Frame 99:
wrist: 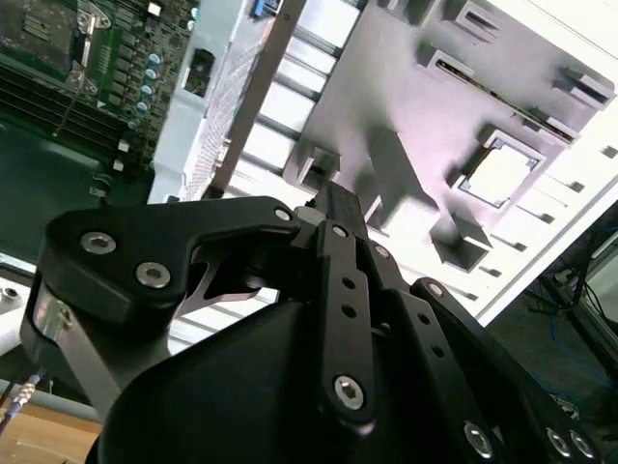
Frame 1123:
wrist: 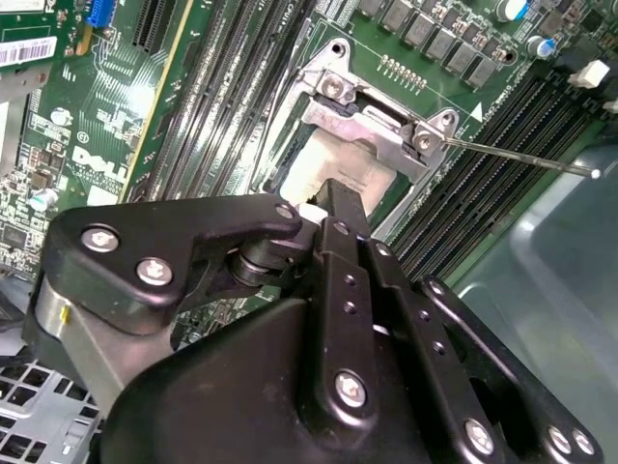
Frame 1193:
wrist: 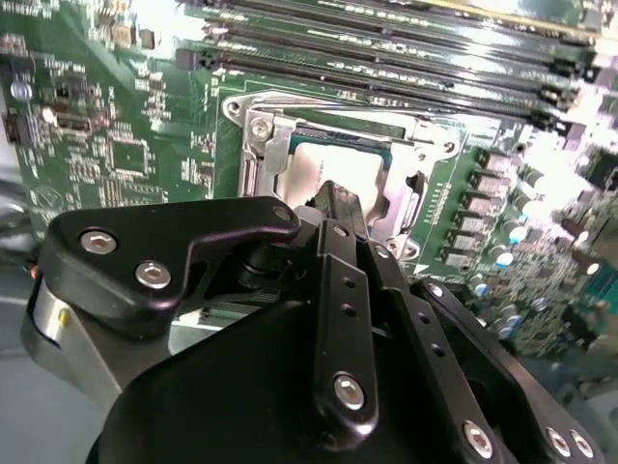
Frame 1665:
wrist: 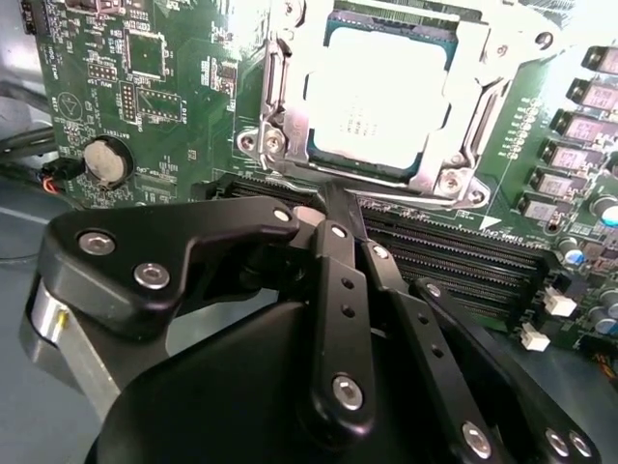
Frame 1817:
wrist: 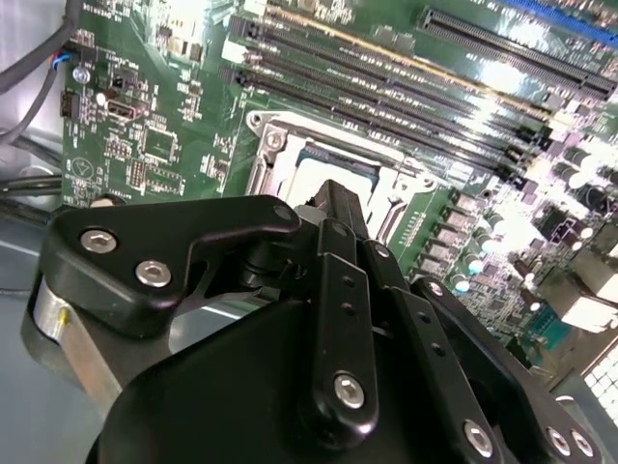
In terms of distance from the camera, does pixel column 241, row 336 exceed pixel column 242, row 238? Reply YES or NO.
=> NO
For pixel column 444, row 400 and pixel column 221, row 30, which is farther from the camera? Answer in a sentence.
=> It's pixel column 221, row 30.
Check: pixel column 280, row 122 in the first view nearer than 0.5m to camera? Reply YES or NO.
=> YES
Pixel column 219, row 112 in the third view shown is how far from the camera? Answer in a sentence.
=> It's about 0.163m away.
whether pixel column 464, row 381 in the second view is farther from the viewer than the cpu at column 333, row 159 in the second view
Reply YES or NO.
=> NO
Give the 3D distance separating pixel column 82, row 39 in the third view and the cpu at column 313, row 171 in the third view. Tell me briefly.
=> Somewhere around 0.105m.
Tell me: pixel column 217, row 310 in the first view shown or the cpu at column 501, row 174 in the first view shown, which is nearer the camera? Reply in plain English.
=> Looks like the cpu at column 501, row 174 in the first view shown.
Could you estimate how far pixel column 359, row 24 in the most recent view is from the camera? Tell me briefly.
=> Somewhere near 0.169m.
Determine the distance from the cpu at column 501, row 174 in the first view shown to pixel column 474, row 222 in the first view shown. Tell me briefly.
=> Close to 0.063m.
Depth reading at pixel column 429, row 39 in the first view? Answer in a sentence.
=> I'd estimate 0.302m.
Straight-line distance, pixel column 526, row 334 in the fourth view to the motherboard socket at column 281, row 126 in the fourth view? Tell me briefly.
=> Around 0.132m.
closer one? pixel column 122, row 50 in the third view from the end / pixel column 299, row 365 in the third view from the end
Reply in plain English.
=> Going with pixel column 299, row 365 in the third view from the end.
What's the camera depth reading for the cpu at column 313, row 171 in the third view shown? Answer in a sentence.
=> I'd say 0.167m.
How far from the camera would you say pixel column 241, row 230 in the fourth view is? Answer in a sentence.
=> It's roughly 0.099m from the lens.
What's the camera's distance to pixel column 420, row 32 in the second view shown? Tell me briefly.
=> About 0.145m from the camera.
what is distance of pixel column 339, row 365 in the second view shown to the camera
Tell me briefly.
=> About 0.068m.
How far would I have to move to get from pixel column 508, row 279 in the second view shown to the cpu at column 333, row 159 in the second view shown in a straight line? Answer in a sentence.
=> They're about 0.103m apart.
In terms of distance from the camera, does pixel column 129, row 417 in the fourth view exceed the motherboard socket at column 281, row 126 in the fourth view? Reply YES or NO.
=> NO
